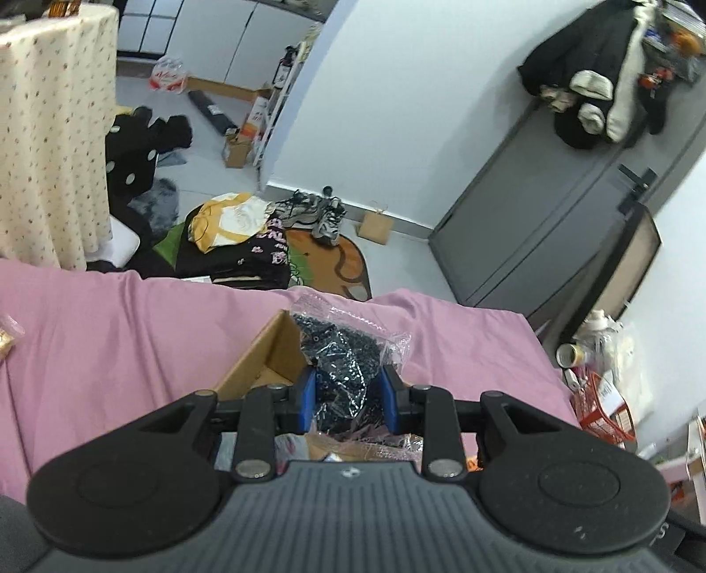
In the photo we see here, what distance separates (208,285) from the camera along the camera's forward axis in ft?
1.202

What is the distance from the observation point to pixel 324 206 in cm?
128.6

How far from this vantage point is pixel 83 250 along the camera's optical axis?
45.5 centimetres

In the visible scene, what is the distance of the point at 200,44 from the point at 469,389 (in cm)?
234.3

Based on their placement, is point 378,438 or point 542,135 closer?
point 378,438

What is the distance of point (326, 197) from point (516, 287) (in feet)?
2.860

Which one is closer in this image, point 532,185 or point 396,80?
point 396,80

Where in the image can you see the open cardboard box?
(269,352)

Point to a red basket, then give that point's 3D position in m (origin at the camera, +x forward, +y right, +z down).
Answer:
(606, 410), at (0.521, 0.564, 0.255)

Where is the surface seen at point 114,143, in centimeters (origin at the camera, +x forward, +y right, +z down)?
(74.5, -73.5, -47.1)

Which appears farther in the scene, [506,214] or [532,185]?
[506,214]

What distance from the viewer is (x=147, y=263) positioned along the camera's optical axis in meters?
0.780

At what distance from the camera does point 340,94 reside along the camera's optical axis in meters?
1.023

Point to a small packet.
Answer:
[6, 339]

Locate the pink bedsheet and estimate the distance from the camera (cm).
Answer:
(132, 326), 28.2 cm

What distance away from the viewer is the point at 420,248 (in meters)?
1.631

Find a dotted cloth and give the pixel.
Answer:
[48,132]

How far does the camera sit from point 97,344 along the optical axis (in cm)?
25.0

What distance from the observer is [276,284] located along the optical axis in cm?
94.8

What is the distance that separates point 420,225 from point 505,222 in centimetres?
46.4

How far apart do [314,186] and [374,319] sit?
101.2 cm

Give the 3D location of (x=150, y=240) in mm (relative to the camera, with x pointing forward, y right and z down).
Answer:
(786, -556, -148)
